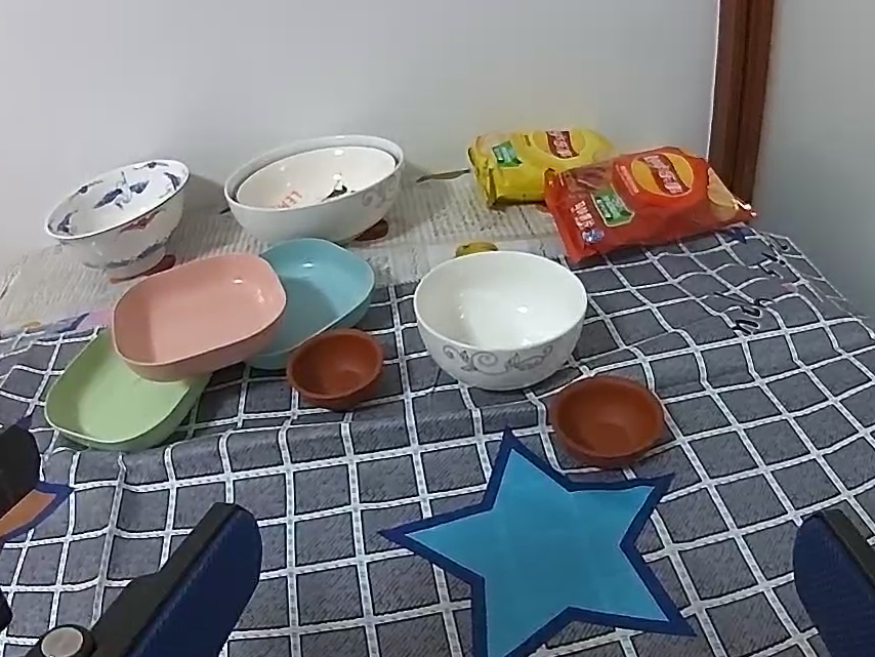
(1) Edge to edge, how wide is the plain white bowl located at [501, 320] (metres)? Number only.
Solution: 0.118
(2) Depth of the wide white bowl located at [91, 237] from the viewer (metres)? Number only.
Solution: 0.516
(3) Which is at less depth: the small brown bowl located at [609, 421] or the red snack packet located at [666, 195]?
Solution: small brown bowl
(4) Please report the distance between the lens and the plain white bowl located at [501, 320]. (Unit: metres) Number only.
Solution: 0.490
